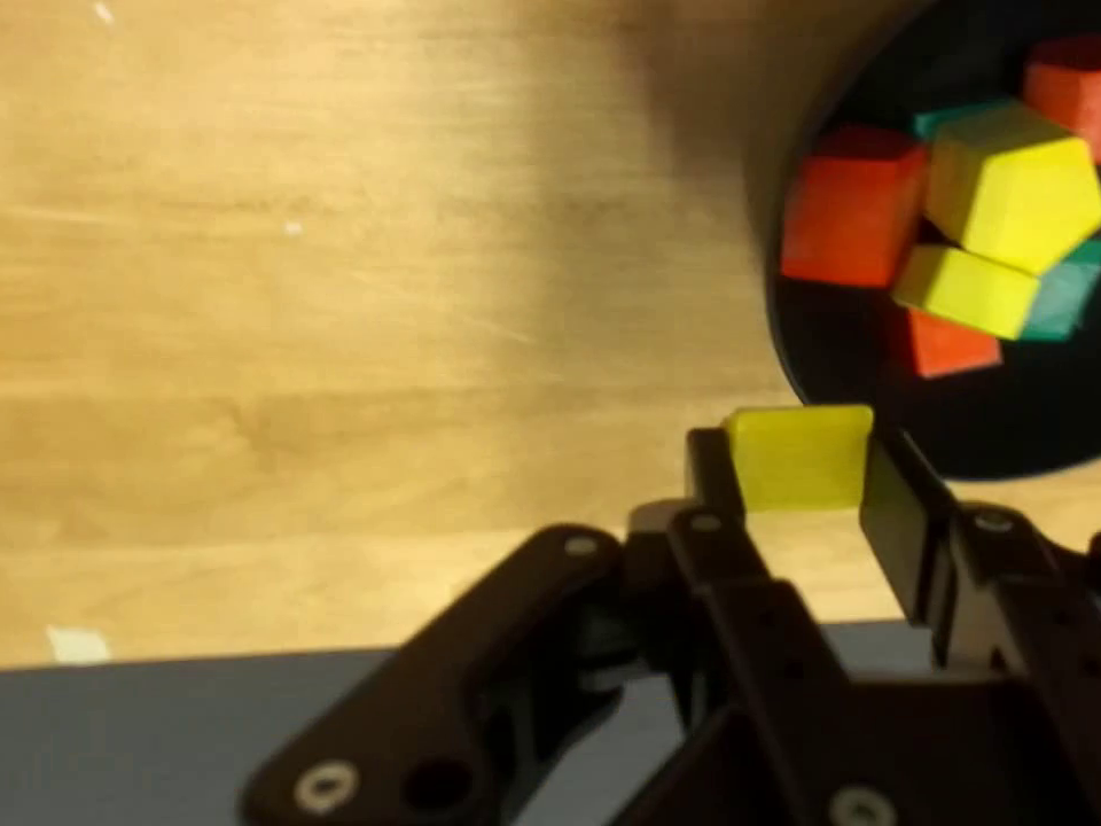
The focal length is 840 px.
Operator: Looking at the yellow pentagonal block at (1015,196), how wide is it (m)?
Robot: Best guess: 0.050 m.
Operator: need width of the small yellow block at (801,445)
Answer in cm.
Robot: Approximately 2.7 cm.
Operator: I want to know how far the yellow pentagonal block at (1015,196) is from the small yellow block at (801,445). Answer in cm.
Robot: Best guess: 11.3 cm.
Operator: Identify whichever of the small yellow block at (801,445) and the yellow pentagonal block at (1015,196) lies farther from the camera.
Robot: Probably the yellow pentagonal block.
